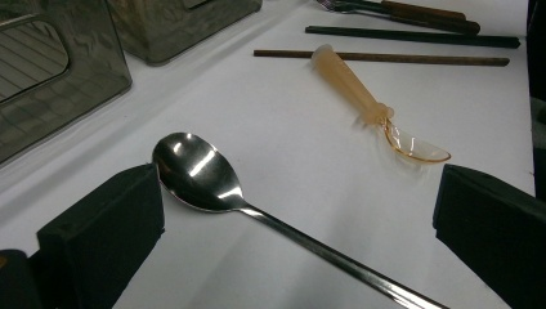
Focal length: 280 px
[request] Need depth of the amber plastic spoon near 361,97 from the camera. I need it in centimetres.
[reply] 20.4 cm.
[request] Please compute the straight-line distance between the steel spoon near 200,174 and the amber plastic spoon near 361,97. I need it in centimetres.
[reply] 13.0 cm.
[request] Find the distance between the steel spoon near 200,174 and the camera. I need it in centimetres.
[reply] 14.2 cm.
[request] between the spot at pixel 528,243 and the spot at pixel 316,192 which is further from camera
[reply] The spot at pixel 316,192.
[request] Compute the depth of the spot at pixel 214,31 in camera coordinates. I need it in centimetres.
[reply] 24.7 cm.
